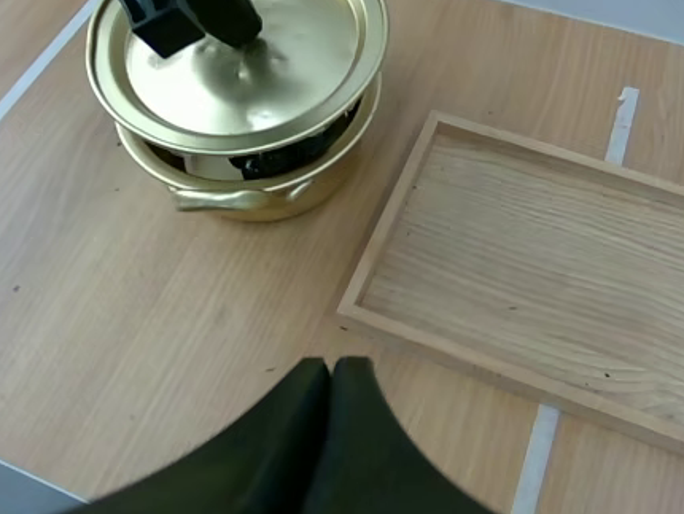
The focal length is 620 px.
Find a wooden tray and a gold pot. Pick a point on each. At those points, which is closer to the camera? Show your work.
Wooden tray: pixel (641, 303), depth ~ 37.4 cm
Gold pot: pixel (210, 109), depth ~ 33.7 cm
Comparison: 33.7 < 37.4
Closer: gold pot
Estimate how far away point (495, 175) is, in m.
0.420
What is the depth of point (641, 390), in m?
0.349
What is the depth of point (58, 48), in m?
0.499
